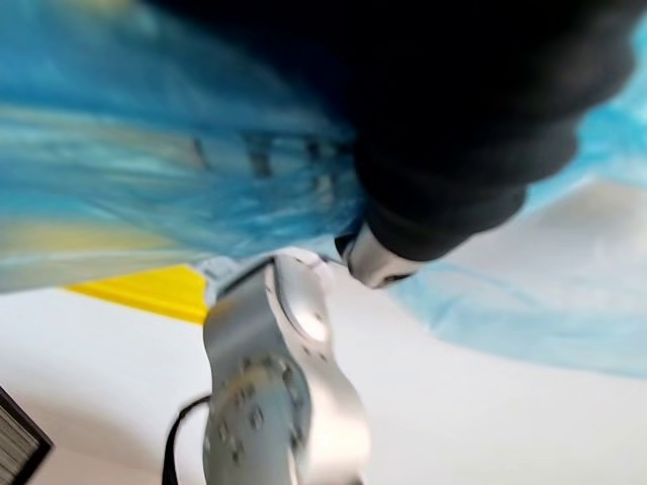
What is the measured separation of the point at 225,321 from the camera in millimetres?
136

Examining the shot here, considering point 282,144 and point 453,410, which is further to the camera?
point 453,410

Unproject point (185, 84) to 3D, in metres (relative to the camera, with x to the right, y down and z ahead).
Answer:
(-0.029, -0.033, 0.061)

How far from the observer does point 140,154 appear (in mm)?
69

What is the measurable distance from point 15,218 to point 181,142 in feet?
0.146

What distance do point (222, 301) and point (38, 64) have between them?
0.348ft

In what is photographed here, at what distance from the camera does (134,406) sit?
0.551 metres

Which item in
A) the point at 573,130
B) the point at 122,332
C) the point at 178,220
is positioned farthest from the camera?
the point at 122,332

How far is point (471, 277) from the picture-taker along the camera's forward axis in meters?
0.300

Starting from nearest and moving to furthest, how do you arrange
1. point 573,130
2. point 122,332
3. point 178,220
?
point 573,130, point 178,220, point 122,332

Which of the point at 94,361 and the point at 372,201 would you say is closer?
the point at 372,201

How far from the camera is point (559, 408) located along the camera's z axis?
15.48 inches

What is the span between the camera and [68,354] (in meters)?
0.473

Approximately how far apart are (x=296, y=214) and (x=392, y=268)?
33 millimetres

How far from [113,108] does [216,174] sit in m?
0.023

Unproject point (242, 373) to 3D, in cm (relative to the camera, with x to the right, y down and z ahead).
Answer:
(-3.5, 4.7, 11.7)

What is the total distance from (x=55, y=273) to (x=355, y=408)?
0.107 m

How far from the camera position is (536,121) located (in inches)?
1.99

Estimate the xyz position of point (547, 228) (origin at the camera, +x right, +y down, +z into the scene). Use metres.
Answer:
(0.186, -0.019, 0.266)

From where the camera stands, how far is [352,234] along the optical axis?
3.77 inches

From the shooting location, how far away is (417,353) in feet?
1.216

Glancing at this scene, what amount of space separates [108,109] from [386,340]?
13.70 inches

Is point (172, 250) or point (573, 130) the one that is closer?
point (573, 130)
